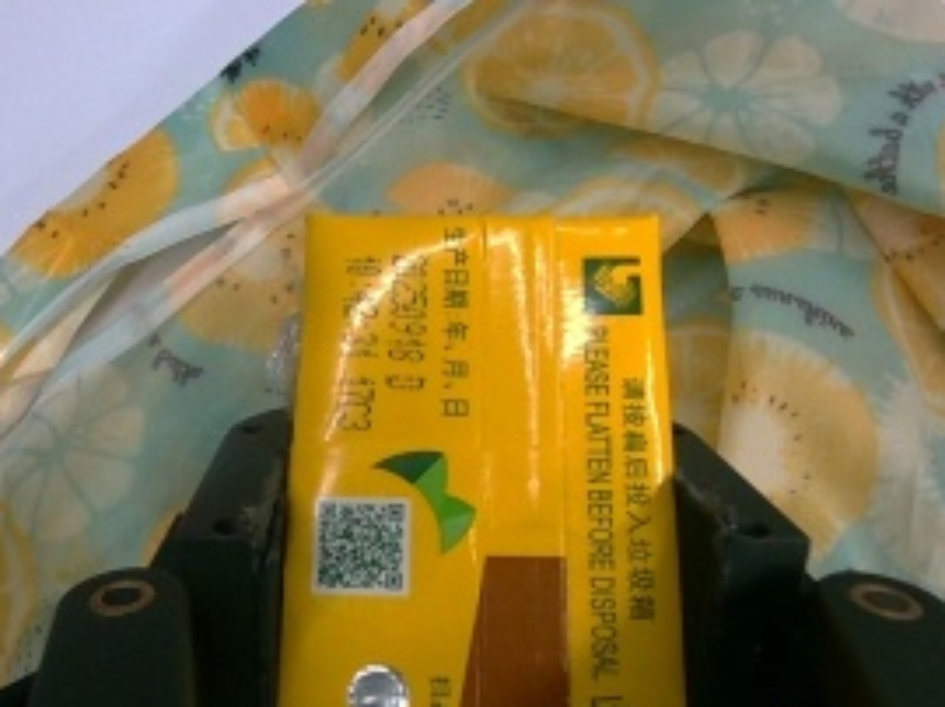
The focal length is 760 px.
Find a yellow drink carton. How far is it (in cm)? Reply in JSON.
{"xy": [481, 509], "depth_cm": 8.3}
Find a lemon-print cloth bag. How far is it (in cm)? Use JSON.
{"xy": [873, 264], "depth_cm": 15.8}
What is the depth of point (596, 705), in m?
0.077
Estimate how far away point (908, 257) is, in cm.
15.7
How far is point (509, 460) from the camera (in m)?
0.084
